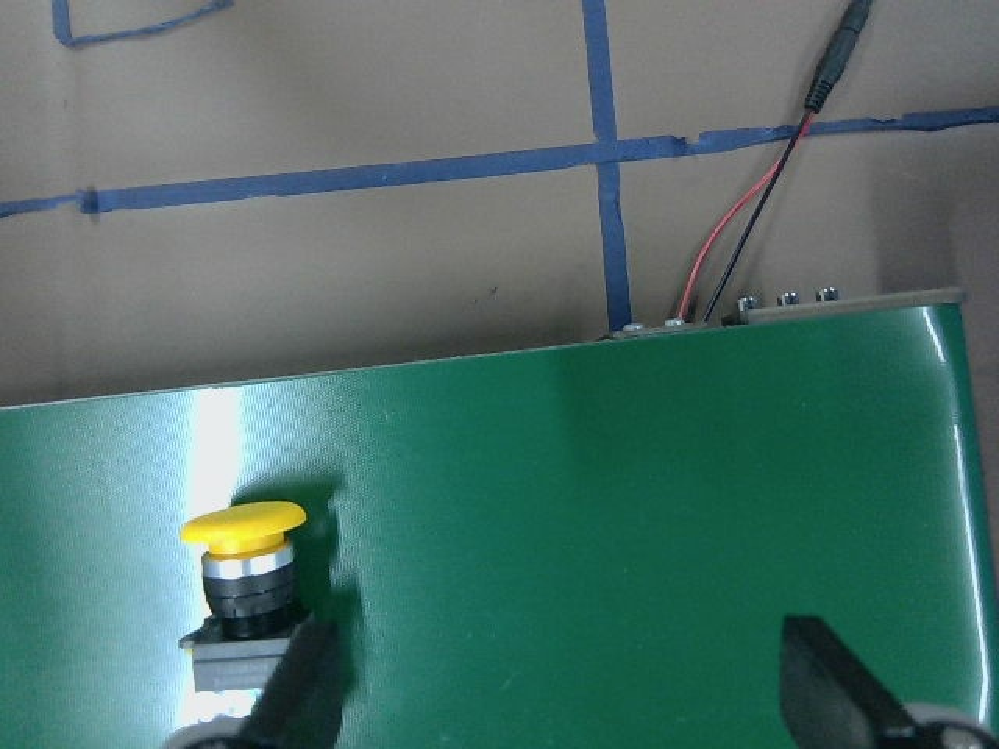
The actual length of the yellow button is close to 41mm.
The width of the yellow button is 17mm.
The distance between the lens and the yellow button is 243mm.
